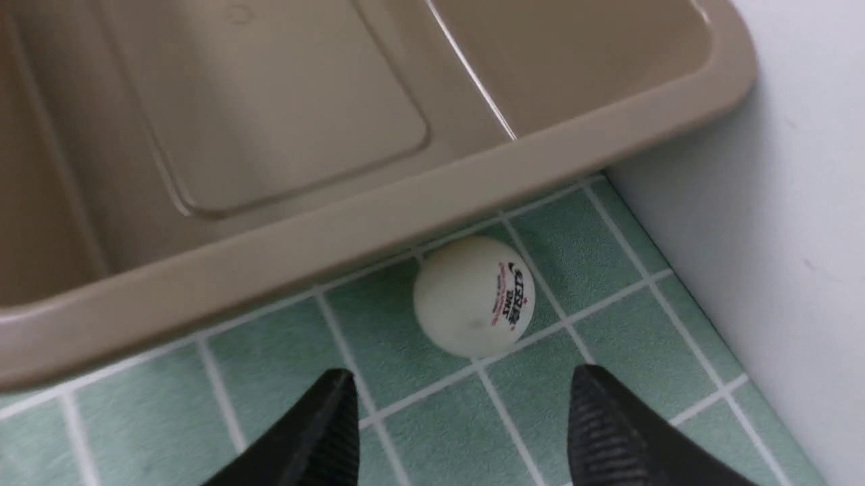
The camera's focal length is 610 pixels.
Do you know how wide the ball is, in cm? 3.9cm
